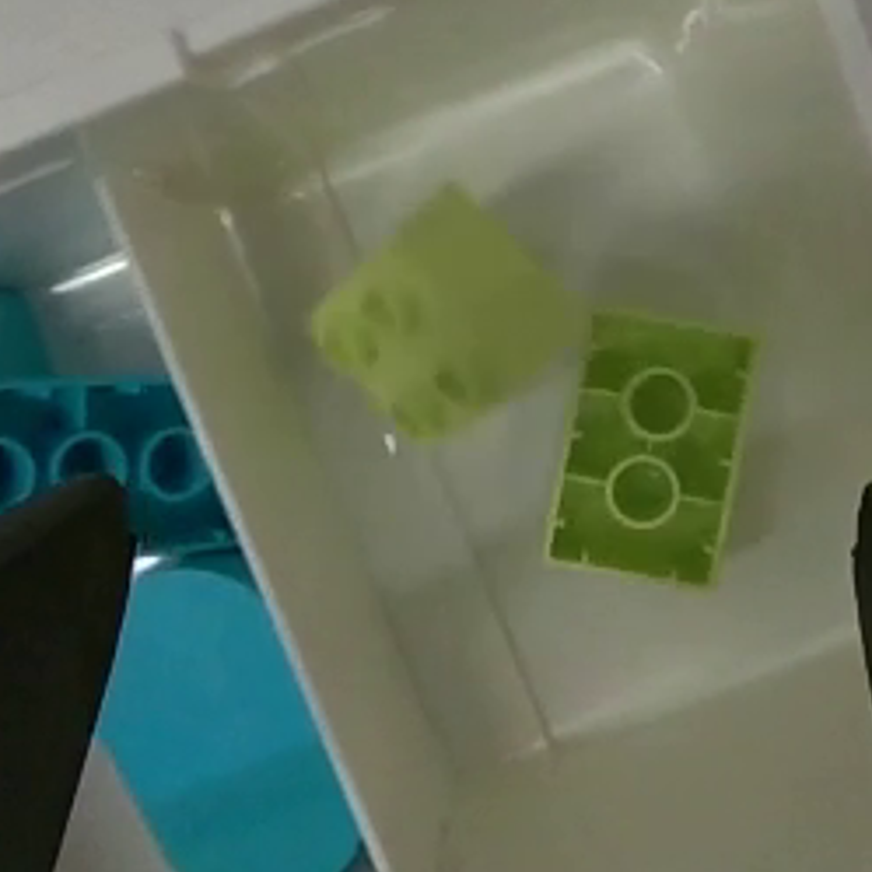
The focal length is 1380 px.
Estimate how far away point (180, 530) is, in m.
0.237
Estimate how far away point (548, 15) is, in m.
0.225
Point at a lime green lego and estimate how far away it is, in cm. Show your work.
Position in the image: (653, 460)
Edge pixels: (631, 572), (675, 324)
Apparent size = √((675 - 631)² + (572 - 324)²) = 252 px
Physical size ≈ 4.4 cm
Distance from the camera = focal length × physical size / apparent size = 1380 × 4.4 / 252 = 24.1 cm
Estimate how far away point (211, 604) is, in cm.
23.5
